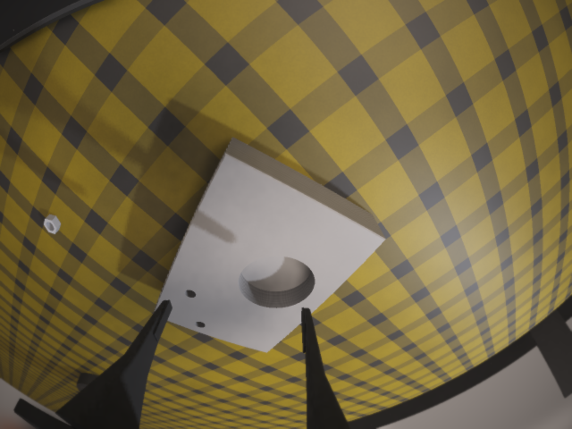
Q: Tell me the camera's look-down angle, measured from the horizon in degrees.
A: 57
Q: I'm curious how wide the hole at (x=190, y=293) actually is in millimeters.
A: 6
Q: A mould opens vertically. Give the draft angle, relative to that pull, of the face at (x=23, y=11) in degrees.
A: 90
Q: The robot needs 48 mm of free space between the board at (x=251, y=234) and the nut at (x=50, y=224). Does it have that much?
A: yes
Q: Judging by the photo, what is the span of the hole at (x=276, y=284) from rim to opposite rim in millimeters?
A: 35
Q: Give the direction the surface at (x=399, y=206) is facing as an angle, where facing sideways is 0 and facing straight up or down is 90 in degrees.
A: 90
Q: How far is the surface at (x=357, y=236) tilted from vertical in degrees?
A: 90
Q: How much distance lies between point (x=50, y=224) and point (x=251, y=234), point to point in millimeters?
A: 126
